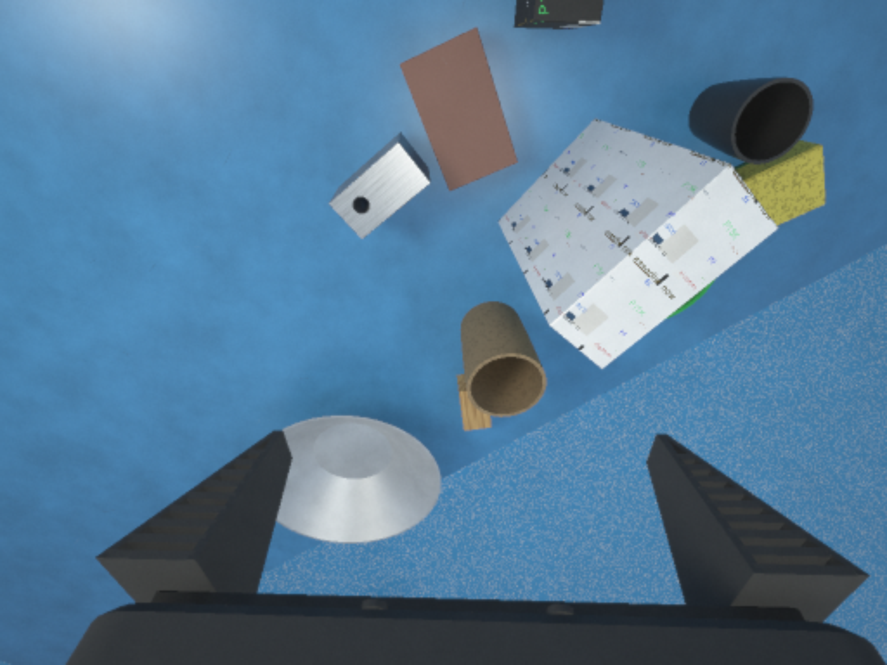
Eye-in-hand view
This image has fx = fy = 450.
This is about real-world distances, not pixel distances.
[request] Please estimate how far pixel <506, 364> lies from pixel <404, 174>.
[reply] 22.7 cm.
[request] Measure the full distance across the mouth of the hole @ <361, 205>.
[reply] 1.4 cm.
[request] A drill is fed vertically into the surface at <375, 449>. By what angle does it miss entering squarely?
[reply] 0 degrees.
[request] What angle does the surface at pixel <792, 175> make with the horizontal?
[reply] 0 degrees.
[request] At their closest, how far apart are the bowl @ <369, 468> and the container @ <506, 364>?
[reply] 9.6 cm.
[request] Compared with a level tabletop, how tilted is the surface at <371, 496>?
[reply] 41 degrees.
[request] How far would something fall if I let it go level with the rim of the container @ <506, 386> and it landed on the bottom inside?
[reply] 9.8 cm.
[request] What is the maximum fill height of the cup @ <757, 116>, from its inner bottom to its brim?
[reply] 7.1 cm.
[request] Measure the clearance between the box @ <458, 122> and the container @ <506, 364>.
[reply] 12.7 cm.
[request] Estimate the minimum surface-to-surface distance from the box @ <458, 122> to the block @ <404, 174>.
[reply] 1.0 cm.
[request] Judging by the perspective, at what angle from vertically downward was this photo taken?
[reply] 32 degrees.
